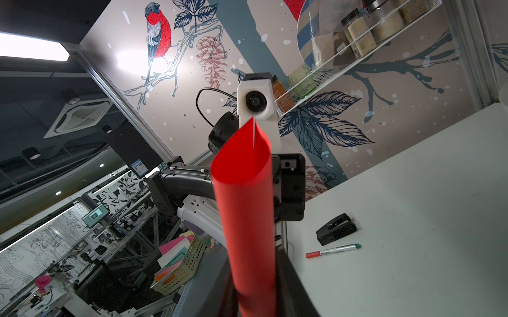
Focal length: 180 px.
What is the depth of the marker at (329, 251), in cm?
46.3
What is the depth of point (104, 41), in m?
0.64
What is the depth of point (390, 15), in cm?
44.8
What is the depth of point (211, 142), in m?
0.26
